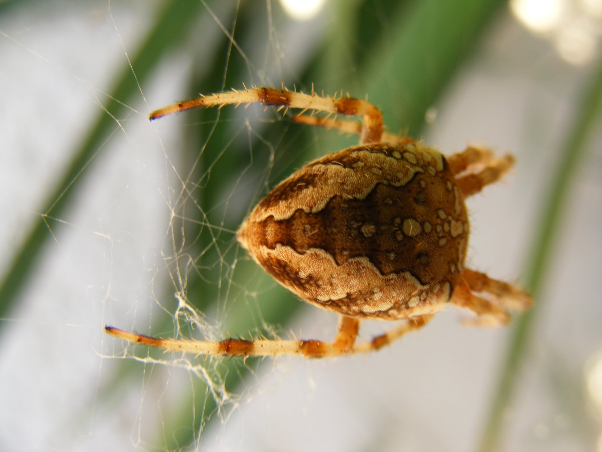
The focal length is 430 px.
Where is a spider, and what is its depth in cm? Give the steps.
Pixel: (364, 233)
Opposite edges: (108, 327), (529, 300)
Apparent span = √((529 - 108)² + (327 - 300)²) = 422 px
Physical span ≈ 2.7 cm
Distance = focal length · physical span / apparent span = 430 · 2.7 / 422 = 2.8 cm
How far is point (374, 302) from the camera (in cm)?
2.7
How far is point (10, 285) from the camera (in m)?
0.036
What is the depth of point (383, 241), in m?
0.026
